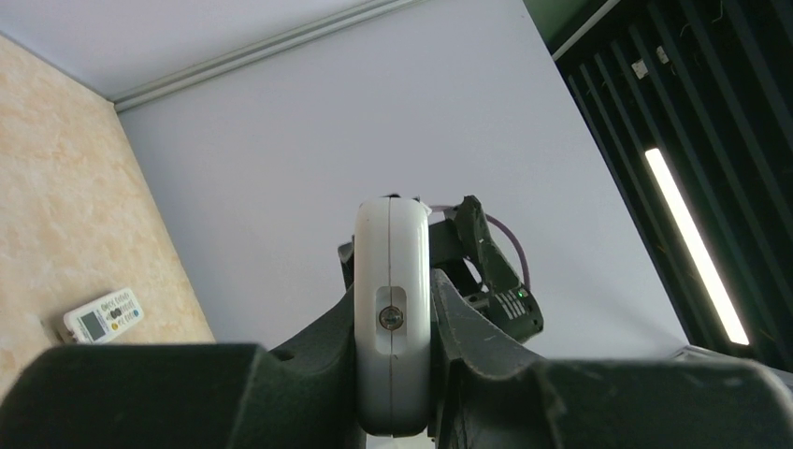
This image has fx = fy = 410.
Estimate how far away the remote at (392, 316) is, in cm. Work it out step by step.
Physical span ≈ 1.6 cm
Edges: (354, 316), (429, 316)
Apparent span = 429 - 354 = 75 px
Distance = focal length * physical span / apparent span = 410 * 1.6 / 75 = 8.7 cm
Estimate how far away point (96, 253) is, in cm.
53.4
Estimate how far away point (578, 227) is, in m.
0.93
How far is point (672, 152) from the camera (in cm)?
216.2
